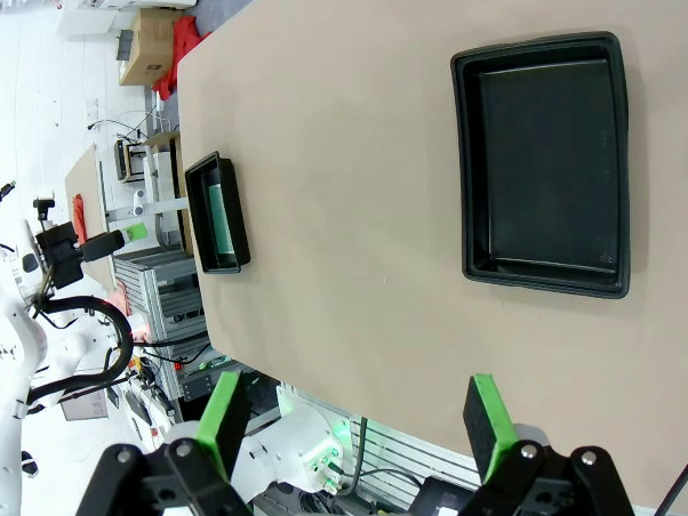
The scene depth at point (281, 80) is 19.7 inches.
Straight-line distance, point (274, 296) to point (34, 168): 113.1 inches.
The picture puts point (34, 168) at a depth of 92.1 inches.
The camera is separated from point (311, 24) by 17.4 inches.
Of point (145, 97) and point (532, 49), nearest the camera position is point (532, 49).
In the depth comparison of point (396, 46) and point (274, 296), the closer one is point (396, 46).
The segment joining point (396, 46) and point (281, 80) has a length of 7.4 inches.
